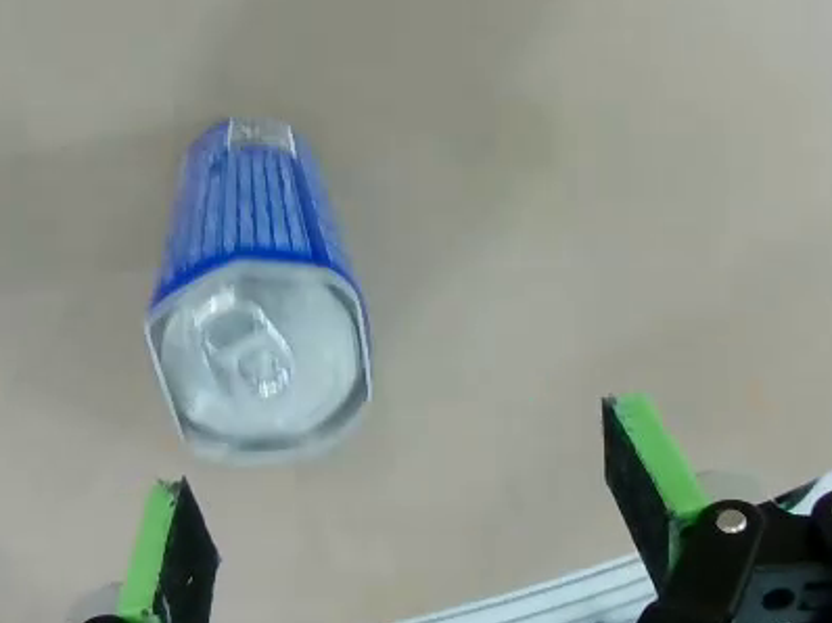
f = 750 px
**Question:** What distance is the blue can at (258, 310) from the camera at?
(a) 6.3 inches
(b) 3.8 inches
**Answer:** (a) 6.3 inches

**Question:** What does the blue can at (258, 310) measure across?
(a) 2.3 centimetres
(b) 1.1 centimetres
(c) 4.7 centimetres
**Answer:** (c) 4.7 centimetres

